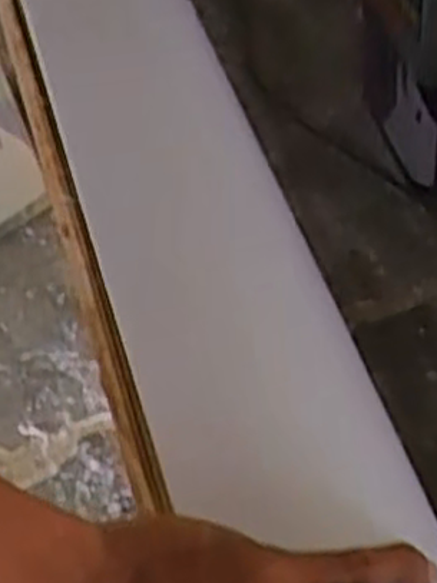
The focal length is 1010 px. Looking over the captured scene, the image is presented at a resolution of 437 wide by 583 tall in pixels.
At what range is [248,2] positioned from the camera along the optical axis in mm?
1442

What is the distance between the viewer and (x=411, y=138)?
1129 millimetres

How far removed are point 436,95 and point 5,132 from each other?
0.475 meters

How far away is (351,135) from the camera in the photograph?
48.29 inches

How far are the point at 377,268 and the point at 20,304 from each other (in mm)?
419

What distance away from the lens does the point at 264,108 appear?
1289mm

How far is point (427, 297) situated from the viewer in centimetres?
112.1

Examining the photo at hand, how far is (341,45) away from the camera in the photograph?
4.601 ft

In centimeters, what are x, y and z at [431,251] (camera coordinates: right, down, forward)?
(24.5, -4.6, 114.7)

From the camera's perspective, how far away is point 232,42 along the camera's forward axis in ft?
4.646

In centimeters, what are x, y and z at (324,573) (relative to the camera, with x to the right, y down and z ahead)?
(3.6, 9.6, 34.1)

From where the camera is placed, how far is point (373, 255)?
45.49 inches

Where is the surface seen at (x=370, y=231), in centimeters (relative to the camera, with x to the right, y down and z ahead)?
(17.7, -7.0, 116.8)

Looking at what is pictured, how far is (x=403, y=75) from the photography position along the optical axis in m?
1.079

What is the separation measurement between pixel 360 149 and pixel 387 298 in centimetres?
21.2
